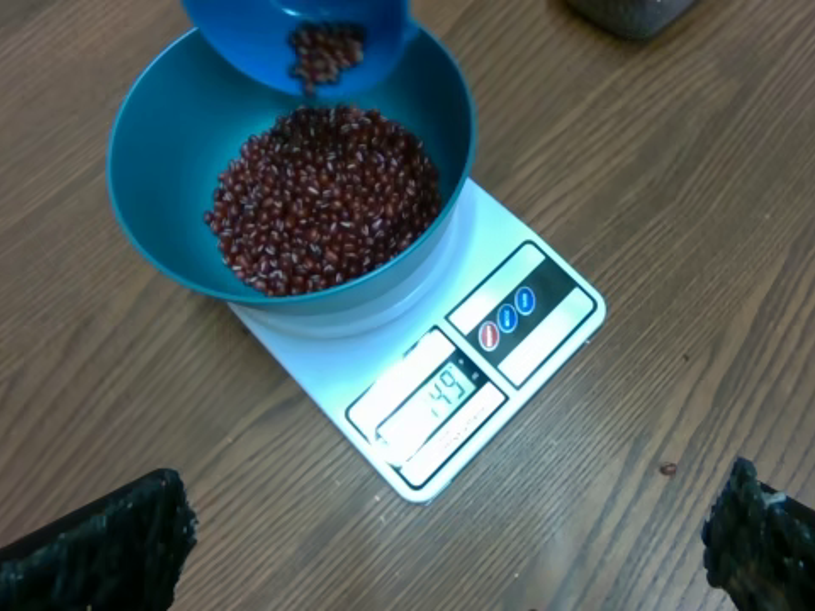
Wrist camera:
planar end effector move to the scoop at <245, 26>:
11 centimeters left and 8 centimeters up
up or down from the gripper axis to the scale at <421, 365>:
down
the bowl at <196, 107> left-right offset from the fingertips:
14 centimeters left
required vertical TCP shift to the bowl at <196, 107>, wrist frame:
4 centimeters up
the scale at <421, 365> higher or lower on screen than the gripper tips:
higher
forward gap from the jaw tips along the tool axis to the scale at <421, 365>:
18 centimeters
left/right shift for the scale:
2 centimeters left
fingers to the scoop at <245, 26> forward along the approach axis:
23 centimeters
